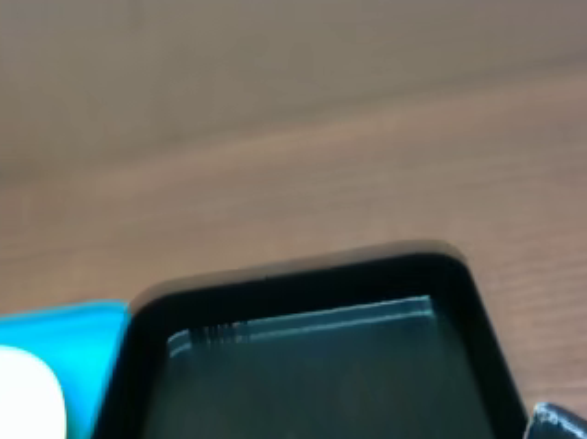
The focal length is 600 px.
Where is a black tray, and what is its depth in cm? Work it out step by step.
Location: (314, 408)
Edge pixels: (104, 401), (519, 401)
Apparent size = 519 - 104 = 415 px
Actual size ≈ 19.1 cm
Distance from the camera = focal length * actual size / apparent size = 600 * 19.1 / 415 = 27.6 cm
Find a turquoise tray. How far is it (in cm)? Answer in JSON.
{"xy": [72, 334], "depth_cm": 41.1}
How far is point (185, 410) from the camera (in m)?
0.32
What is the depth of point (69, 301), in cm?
44.9
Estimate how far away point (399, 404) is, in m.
0.29
